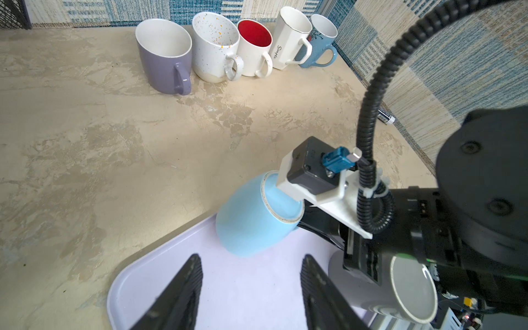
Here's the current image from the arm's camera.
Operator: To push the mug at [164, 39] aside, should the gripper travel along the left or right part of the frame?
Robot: left
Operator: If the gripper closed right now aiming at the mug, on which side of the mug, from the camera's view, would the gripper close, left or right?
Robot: right
